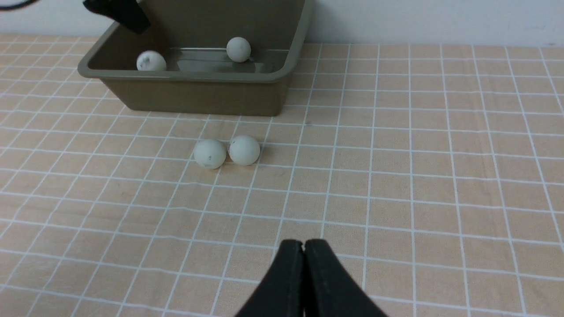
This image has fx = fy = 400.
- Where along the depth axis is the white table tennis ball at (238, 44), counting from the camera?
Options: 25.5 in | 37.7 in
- 25.5 in
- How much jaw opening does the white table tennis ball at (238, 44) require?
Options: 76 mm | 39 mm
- 39 mm
